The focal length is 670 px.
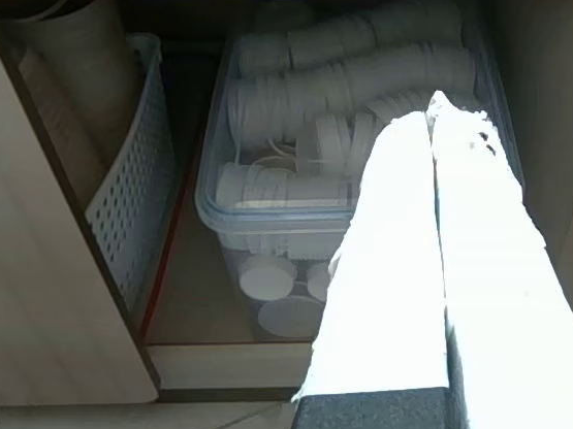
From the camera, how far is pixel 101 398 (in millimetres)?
760

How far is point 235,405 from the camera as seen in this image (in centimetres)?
80.1

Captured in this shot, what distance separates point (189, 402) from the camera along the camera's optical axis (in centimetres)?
81.1

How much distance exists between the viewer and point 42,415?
2.694 ft

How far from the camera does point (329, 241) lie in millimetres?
601

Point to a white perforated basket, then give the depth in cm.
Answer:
[131,183], 74.4 cm

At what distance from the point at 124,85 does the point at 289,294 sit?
1.001 ft

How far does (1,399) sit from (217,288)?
0.827 ft

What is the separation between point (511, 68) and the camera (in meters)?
0.68

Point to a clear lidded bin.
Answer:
[330,184]

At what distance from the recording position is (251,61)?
0.74 meters

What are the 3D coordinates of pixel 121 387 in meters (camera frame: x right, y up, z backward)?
(-0.167, -0.179, -0.738)

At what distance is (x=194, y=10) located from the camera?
0.97 metres

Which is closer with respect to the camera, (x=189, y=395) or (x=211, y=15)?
(x=189, y=395)

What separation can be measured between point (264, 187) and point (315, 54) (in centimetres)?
21.6

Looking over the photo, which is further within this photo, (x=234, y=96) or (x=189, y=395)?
(x=189, y=395)

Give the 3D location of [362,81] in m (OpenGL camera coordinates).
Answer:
(0.086, 0.145, -0.714)

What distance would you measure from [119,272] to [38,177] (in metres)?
0.26
